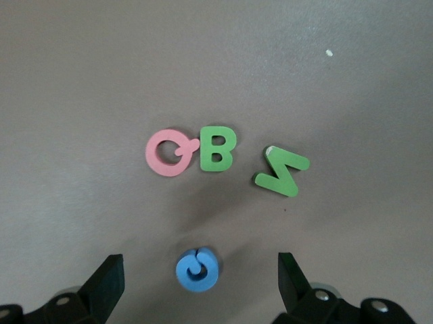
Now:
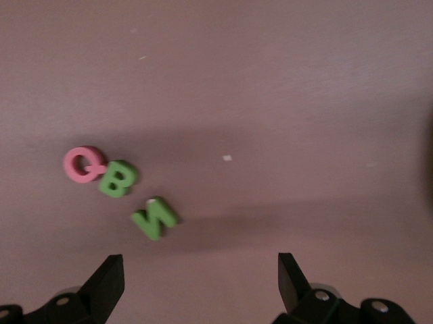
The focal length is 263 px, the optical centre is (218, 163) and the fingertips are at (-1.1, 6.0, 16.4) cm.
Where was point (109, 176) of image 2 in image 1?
[206, 147]
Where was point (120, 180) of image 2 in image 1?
[222, 145]
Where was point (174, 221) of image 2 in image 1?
[307, 158]
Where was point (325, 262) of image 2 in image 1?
out of view
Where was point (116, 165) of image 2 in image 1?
[208, 130]
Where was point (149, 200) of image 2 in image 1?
[267, 150]
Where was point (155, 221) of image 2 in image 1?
[285, 170]
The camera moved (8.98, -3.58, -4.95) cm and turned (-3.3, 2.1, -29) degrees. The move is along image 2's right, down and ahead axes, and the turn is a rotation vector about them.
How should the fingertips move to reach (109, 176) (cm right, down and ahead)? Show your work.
Match in image 1: (206, 147)
Lens distortion: small
With the camera's turn undone = (206, 147) rotated by (3.3, -2.1, 29) degrees = (210, 126)
Disparity in x = 210 - 109 = 101 px
Pixels from centre = 210 - 218 = -8 px
Depth = (focal length × move right - pixels from centre × move ahead) / disparity = (263 × 8.98 - (-8) × (-4.95)) / 101 = (2361.74 - 39.6) / 101 = 2322.14 / 101 = 23.0 cm
Right of the camera = (x - centre x) × depth / focal length = (109 - 218) × 23.0 / 263 = -9.5 cm
Down from the camera = (y - centre y) × depth / focal length = (176 - 163) × 23.0 / 263 = 1.1 cm
From the fingertips = (right, down, depth) - fingertips = (-9.5, 1.1, 23.0) - (-1.1, 6.0, 16.4) = (-8.4, -4.9, 6.6) cm
Would the fingertips close on that exact spot? no
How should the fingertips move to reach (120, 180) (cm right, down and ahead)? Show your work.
Match in image 1: (222, 145)
Lens distortion: small
With the camera's turn undone = (222, 145) rotated by (3.3, -2.1, 29) degrees = (225, 132)
Disparity in x = 225 - 120 = 105 px
Pixels from centre = 225 - 218 = 7 px
Depth = (focal length × move right - pixels from centre × move ahead) / disparity = (263 × 8.98 - 7 × (-4.95)) / 105 = (2361.74 - (-34.65)) / 105 = 2396.39 / 105 = 22.8 cm
Right of the camera = (x - centre x) × depth / focal length = (120 - 218) × 22.8 / 263 = -8.5 cm
Down from the camera = (y - centre y) × depth / focal length = (180 - 163) × 22.8 / 263 = 1.5 cm
From the fingertips = (right, down, depth) - fingertips = (-8.5, 1.5, 22.8) - (-1.1, 6.0, 16.4) = (-7.4, -4.5, 6.4) cm
Would the fingertips close on that exact spot? no
